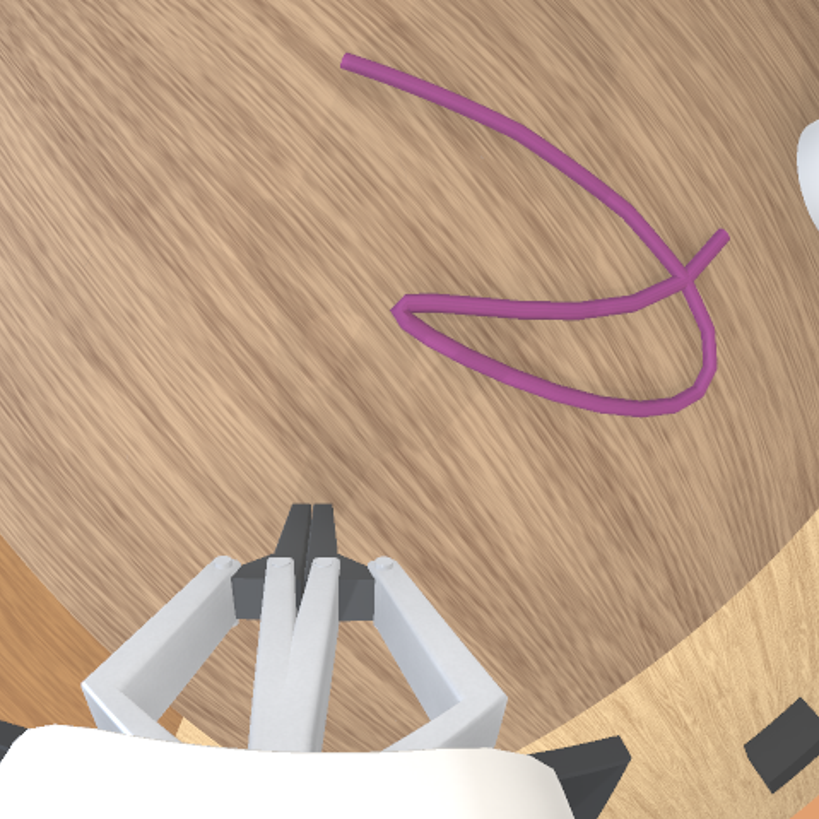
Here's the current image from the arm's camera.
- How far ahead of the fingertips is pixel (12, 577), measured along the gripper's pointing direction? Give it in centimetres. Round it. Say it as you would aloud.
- twenty-two centimetres
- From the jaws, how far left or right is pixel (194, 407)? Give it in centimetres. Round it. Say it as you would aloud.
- four centimetres to the left
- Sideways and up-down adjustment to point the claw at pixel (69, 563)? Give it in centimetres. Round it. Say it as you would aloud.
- ten centimetres to the left, three centimetres down
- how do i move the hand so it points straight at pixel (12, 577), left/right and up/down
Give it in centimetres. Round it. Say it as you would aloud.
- thirty-three centimetres to the left, nineteen centimetres down
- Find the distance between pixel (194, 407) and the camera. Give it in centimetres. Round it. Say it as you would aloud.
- sixteen centimetres
